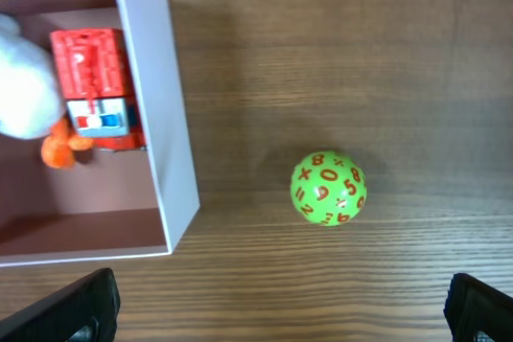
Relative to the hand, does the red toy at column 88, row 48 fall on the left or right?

left

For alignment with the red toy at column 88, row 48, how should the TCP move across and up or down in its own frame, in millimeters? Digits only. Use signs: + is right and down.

[-139, -46]

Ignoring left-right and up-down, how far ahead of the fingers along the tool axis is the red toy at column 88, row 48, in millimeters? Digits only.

169

